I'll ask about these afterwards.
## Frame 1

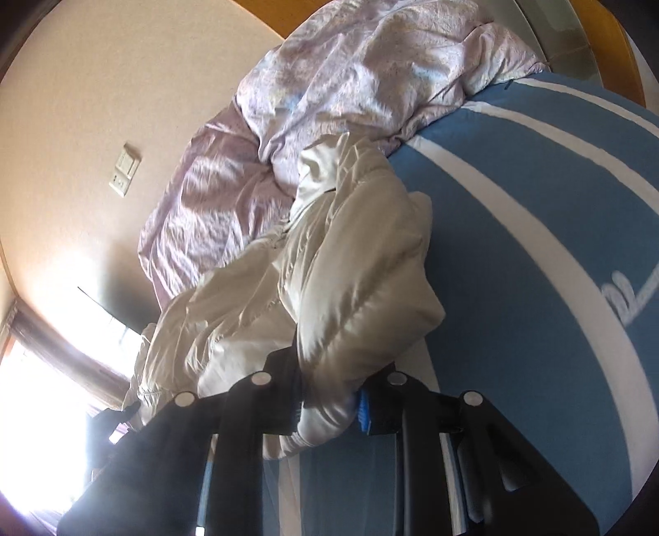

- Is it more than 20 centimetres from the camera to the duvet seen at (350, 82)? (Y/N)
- Y
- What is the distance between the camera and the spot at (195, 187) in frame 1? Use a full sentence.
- The distance between the lens and the spot at (195, 187) in frame 1 is 50.9 centimetres.
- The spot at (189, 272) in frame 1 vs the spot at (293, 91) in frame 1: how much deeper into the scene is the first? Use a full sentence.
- Depth-wise, the spot at (189, 272) in frame 1 exceeds the spot at (293, 91) in frame 1 by 19.8 centimetres.
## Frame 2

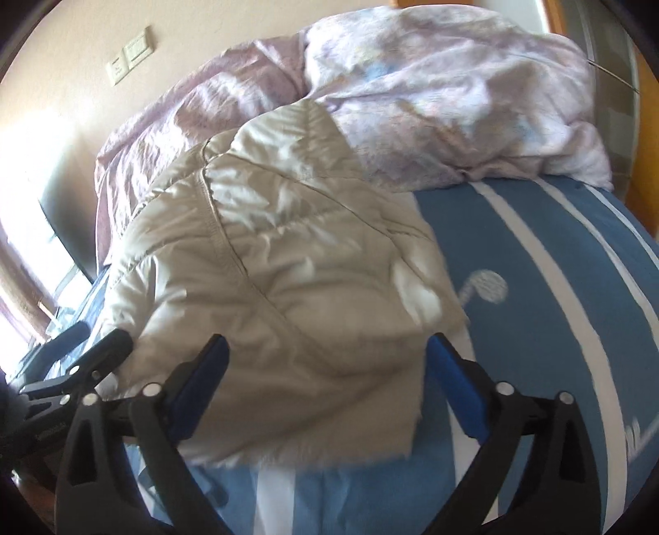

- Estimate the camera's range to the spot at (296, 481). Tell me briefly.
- The spot at (296, 481) is at a depth of 11.9 centimetres.
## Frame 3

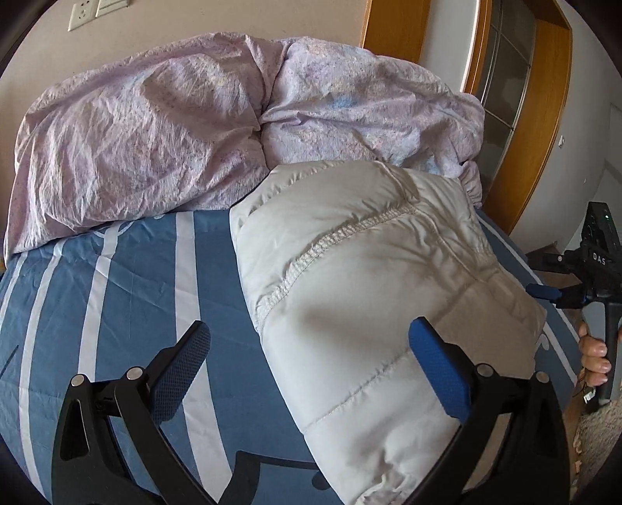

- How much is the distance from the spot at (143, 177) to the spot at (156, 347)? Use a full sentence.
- Going straight from the spot at (143, 177) to the spot at (156, 347) covers 23.3 centimetres.
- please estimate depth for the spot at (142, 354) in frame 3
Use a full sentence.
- Relative to the camera, the spot at (142, 354) in frame 3 sits at a depth of 18.0 centimetres.
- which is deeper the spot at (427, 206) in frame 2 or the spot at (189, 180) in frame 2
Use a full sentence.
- Looking at the spot at (427, 206) in frame 2 and the spot at (189, 180) in frame 2, the one further back is the spot at (427, 206) in frame 2.
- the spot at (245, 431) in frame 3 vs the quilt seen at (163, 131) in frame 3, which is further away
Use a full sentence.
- Between the quilt seen at (163, 131) in frame 3 and the spot at (245, 431) in frame 3, the one that lies farther from the camera is the quilt seen at (163, 131) in frame 3.
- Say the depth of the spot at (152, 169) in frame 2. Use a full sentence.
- From the lens, the spot at (152, 169) in frame 2 is about 34.8 centimetres away.
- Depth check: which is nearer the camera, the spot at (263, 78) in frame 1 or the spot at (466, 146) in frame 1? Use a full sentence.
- Between the spot at (263, 78) in frame 1 and the spot at (466, 146) in frame 1, the one more in the foreground is the spot at (466, 146) in frame 1.
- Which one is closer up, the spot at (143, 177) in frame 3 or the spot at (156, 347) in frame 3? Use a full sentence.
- Of the spot at (143, 177) in frame 3 and the spot at (156, 347) in frame 3, the camera is closer to the spot at (156, 347) in frame 3.
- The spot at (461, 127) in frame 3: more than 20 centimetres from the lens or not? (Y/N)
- Y
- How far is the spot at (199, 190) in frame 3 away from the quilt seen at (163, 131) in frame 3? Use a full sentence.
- The estimated distance from the quilt seen at (163, 131) in frame 3 to the spot at (199, 190) in frame 3 is 10.5 centimetres.
